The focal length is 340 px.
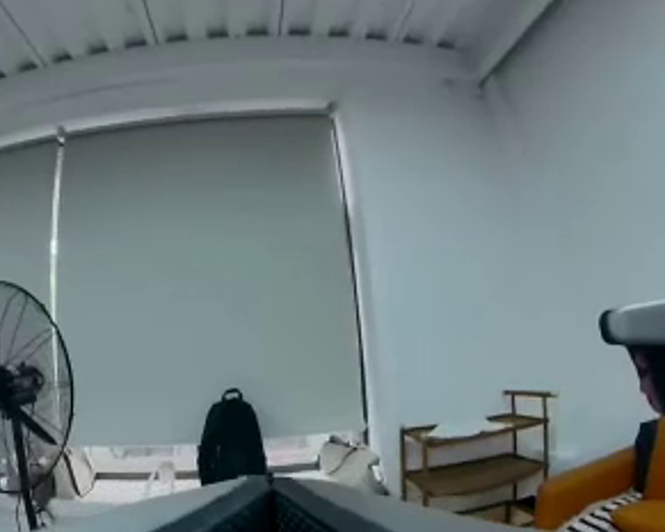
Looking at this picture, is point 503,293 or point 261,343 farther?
point 503,293

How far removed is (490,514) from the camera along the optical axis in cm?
153.8

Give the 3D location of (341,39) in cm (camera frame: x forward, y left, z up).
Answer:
(200.0, -10.0, 141.1)

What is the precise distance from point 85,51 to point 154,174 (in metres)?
0.913

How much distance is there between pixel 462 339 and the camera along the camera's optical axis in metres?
1.812

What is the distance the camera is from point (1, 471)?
1024mm

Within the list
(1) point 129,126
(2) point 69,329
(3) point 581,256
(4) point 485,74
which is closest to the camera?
(2) point 69,329

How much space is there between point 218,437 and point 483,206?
1.947 metres

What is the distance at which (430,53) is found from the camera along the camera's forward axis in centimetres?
214.8

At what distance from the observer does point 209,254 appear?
179.5 centimetres

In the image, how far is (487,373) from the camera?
1.801 metres

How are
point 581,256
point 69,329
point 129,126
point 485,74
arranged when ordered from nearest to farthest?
point 69,329 < point 581,256 < point 129,126 < point 485,74

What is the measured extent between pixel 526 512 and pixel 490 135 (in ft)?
7.267

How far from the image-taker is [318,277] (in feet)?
6.245

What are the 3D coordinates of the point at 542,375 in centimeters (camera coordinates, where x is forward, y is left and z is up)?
(186.5, -125.3, -60.6)

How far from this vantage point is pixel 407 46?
2.111 meters

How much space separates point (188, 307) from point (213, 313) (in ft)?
0.468

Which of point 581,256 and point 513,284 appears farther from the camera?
point 513,284

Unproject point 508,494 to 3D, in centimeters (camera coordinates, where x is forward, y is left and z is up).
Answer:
(160.6, -102.4, -121.2)

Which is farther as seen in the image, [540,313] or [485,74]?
[485,74]

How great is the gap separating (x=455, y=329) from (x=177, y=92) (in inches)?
82.39

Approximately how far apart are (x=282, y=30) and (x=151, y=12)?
2.456 ft

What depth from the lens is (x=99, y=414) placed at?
145.4cm
